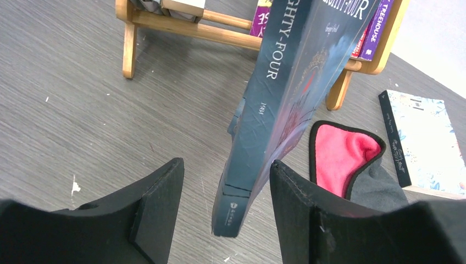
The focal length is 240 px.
Quick sanity check: is the small light-wood slatted book rack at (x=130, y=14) closer than 50 centimetres to the end effector tips? -> Yes.
Find: distance between gripper tips and the purple book at (x=376, y=27). Write numbers in words. -> Thirty centimetres.
Measured only along the gripper's pointing direction, how far away from the fingertips is the shelf leg at (x=335, y=97)? Write numbers in words. -> Twenty-three centimetres.
How far does the TCP still need to travel forward to reach the level of the floral book at (x=427, y=158)? Write numbers in words. -> Fifteen centimetres.
Do I correct left or right to get aligned with the shelf leg at (x=335, y=97)? -> Right.
Does the end effector need a leftward or rightward shift to align with the floral book at (x=427, y=158)? -> Right.
